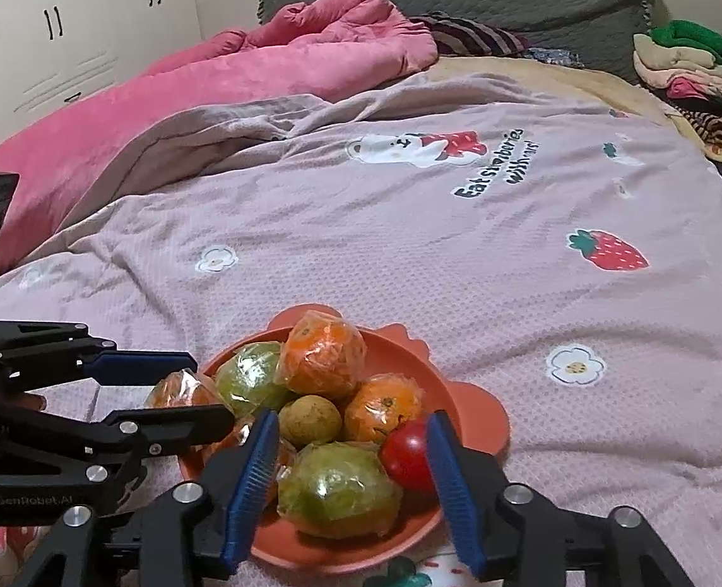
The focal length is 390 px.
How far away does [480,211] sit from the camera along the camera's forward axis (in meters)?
0.330

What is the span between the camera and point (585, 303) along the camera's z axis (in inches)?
8.95

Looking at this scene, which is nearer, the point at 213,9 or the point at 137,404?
the point at 137,404

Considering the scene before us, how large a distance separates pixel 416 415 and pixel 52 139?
588 mm

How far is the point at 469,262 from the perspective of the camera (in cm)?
27.4

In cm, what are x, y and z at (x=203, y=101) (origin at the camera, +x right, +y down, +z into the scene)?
(-22.4, -28.2, 48.0)

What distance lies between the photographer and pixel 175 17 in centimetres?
199.8

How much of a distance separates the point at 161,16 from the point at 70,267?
8.801 ft

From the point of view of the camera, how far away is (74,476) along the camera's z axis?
0.080m

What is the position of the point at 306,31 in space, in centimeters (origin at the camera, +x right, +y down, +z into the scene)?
(-19.2, -96.9, 118.1)

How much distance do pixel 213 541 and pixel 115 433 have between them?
0.071 meters

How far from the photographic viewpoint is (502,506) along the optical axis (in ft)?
0.223

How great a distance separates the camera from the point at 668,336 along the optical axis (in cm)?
19.4

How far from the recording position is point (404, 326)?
22.5cm

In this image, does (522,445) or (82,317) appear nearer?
(522,445)

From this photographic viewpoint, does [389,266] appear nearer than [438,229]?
Yes

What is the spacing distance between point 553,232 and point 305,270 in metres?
0.208

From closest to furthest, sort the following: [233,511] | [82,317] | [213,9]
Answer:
1. [233,511]
2. [82,317]
3. [213,9]

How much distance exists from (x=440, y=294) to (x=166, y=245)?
24.2 centimetres

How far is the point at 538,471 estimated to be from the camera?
0.154 meters

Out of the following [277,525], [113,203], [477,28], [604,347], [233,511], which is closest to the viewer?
[233,511]

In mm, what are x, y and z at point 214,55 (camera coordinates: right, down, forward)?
(-565, -954, 1247)

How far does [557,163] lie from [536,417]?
14.29 inches
